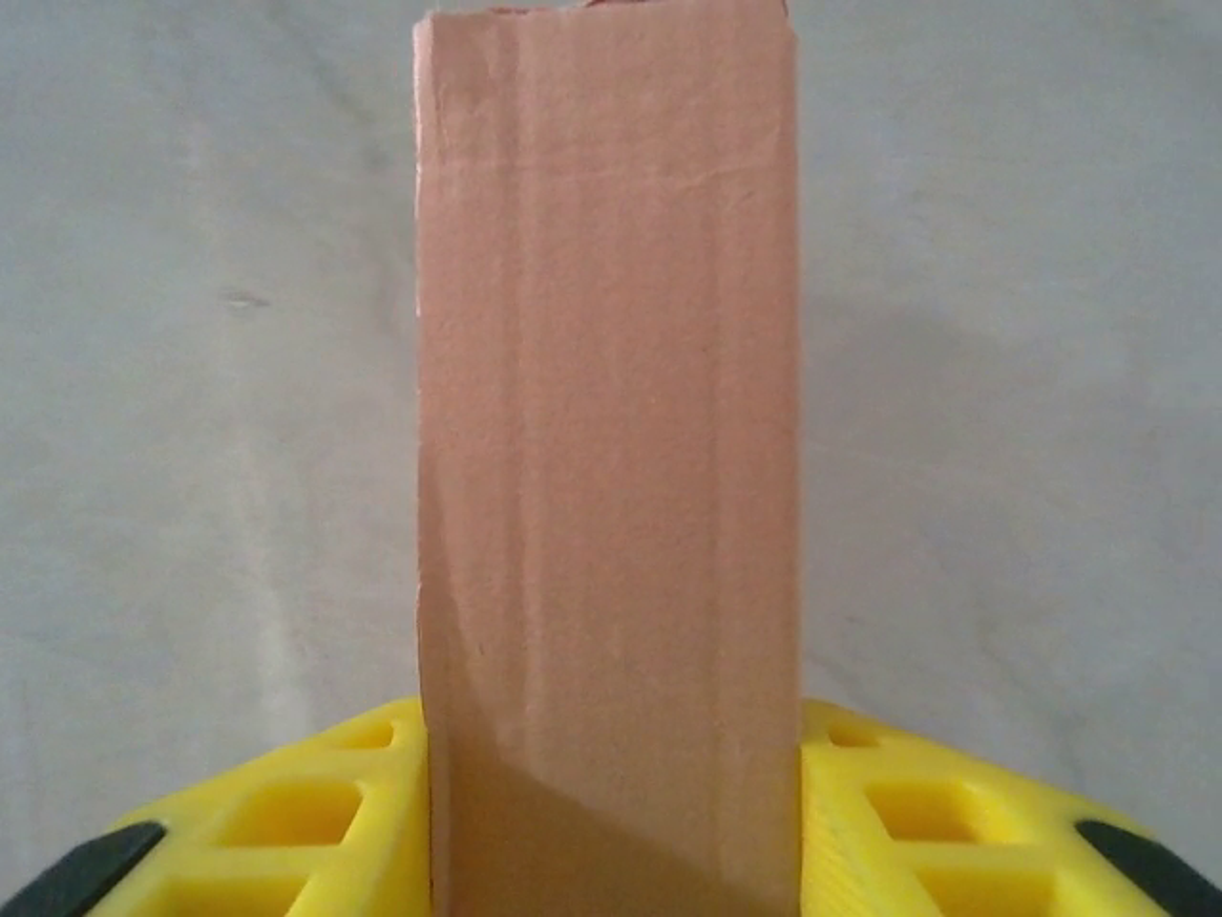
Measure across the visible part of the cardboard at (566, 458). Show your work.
Actual size ~ 3.9 cm
Edges: (421, 460), (797, 457)
Size in pixels = sqrt((797 - 421)**2 + (460 - 457)**2) = 376 px
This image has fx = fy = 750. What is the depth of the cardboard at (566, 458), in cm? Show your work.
Depth = focal length * actual size / size in pixels = 750 * 3.9 / 376 = 7.8 cm
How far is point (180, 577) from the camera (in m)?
0.188
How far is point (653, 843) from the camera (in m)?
0.077
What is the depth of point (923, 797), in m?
0.069
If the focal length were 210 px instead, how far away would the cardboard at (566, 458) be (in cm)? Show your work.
Depth = focal length * actual size / size in pixels = 210 * 3.9 / 376 = 2.2 cm
